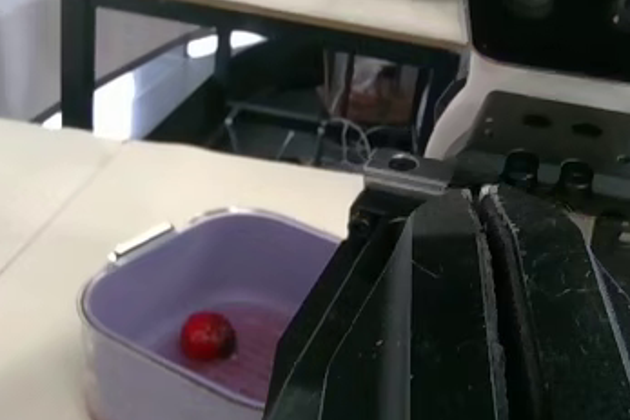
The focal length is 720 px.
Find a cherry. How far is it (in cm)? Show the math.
Pixel: (206, 335)
Endpoints: (180, 336), (235, 336)
Size in pixels = 235 - 180 = 55 px
Real size ~ 2.9 cm
Depth = focal length * real size / size in pixels = 720 * 2.9 / 55 = 38.0 cm
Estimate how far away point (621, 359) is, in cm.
6.3
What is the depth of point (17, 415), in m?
0.352
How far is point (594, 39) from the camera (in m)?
0.133
